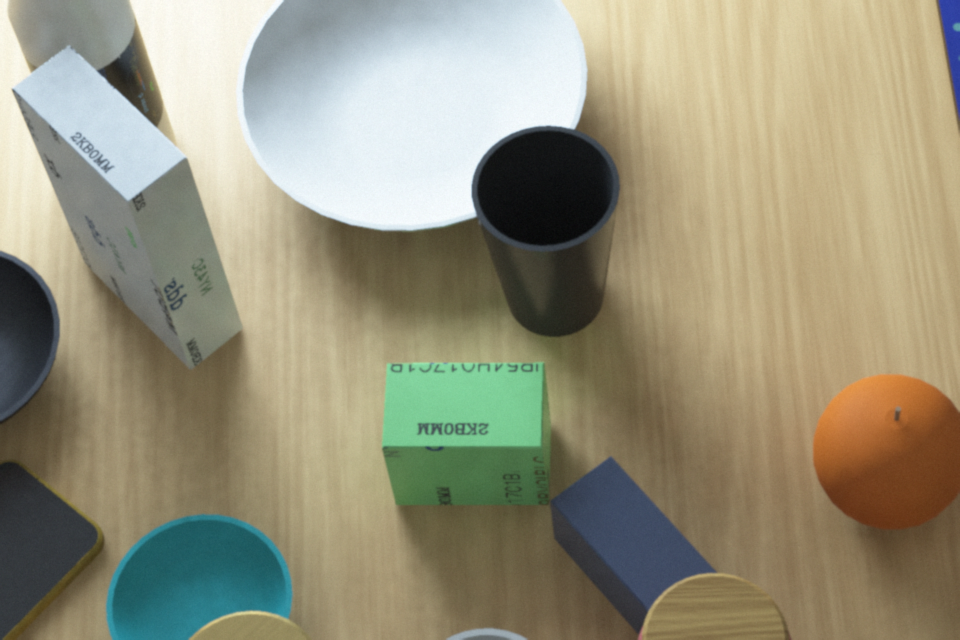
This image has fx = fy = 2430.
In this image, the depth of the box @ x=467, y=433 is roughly 1.16 meters.
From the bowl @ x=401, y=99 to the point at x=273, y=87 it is 0.07 meters.
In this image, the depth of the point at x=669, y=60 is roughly 1.33 meters.
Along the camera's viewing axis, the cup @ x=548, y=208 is 1.24 meters out.
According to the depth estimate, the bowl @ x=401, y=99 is 1.33 meters from the camera.
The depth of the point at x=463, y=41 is 1.34 meters.
